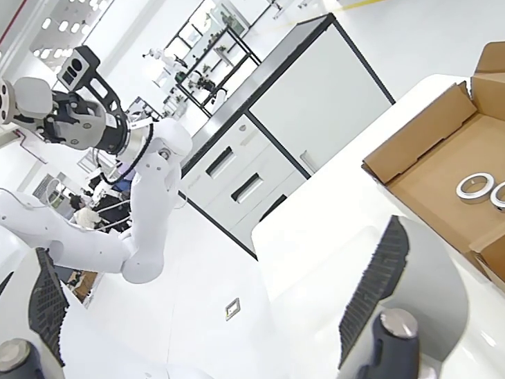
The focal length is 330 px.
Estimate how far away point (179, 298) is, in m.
2.864
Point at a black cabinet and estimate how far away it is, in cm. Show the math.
Location: (296, 76)
Edges: (201, 213), (358, 49)
Apparent size = √((358 - 201)² + (213 - 49)²) = 227 px
Actual size ≈ 71.9 cm
Distance = focal length × actual size / apparent size = 330 × 71.9 / 227 = 104.5 cm
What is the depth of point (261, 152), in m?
1.085
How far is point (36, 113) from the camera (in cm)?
41.0
